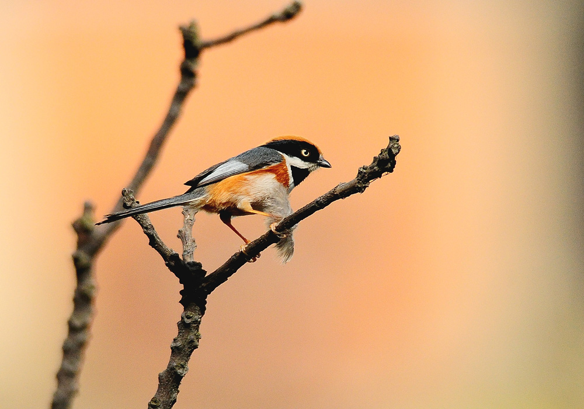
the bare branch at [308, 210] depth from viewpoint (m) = 0.29
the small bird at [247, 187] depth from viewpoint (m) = 0.38
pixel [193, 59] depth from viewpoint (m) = 0.24
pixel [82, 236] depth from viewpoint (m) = 0.24
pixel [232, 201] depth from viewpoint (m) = 0.38
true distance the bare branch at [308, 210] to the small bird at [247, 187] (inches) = 4
